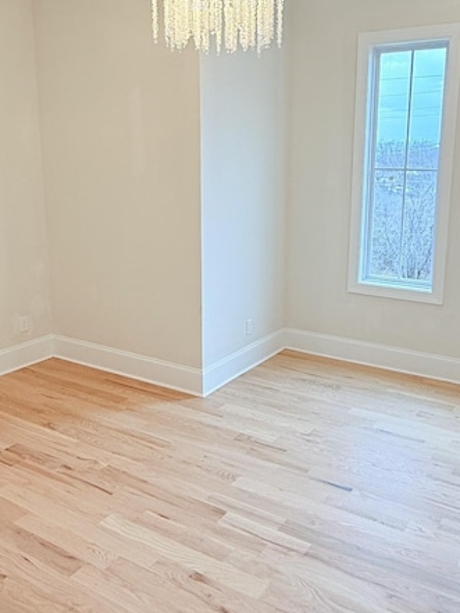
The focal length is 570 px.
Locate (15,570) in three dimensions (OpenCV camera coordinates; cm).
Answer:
(-80, 99, 221)

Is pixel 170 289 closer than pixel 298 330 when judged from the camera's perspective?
Yes

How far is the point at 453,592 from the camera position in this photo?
209cm

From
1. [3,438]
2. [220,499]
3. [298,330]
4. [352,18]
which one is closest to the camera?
[220,499]

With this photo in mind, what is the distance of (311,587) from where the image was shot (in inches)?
83.3

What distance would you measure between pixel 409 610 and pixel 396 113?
311cm

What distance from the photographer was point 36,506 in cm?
261

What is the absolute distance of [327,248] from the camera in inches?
170

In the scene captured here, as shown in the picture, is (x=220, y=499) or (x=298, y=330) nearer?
(x=220, y=499)

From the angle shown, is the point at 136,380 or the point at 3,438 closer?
the point at 3,438

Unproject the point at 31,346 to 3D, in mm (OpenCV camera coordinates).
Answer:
(-1483, 288, 4307)

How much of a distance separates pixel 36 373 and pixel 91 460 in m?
1.40

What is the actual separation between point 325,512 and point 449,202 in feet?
7.43

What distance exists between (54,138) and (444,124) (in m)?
2.69

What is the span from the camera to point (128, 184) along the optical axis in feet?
12.2

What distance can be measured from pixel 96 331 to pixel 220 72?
2015mm

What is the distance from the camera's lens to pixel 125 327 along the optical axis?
4021 millimetres

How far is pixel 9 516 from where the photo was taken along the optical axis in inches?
99.8

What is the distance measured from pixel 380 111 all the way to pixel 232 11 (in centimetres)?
197

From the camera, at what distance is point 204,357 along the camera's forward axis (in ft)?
12.2

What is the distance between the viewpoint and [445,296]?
3881mm

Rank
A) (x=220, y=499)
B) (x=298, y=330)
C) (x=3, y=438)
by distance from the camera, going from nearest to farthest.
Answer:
(x=220, y=499), (x=3, y=438), (x=298, y=330)

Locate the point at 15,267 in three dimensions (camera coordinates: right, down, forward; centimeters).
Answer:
(-154, -29, 412)
